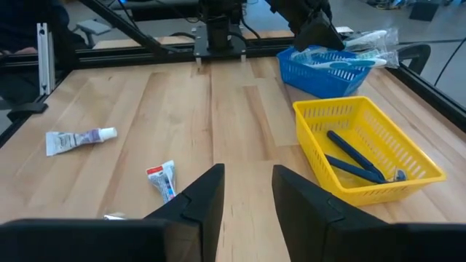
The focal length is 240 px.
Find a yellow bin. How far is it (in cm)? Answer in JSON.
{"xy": [350, 116], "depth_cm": 35.5}
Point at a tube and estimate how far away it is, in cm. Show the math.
Pixel: (62, 142)
Endpoints: (45, 144), (106, 140)
Apparent size = √((106 − 45)² + (144 − 140)²) = 61 px
True size ≈ 8.6 cm
Distance = focal length × true size ÷ apparent size = 240 × 8.6 ÷ 61 = 33.8 cm
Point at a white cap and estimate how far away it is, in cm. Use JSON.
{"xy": [107, 133], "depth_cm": 35.7}
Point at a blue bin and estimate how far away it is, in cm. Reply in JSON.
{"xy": [332, 83], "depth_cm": 40.5}
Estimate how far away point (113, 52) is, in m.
0.586
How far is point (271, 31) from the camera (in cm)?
68.2
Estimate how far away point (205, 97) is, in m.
0.455
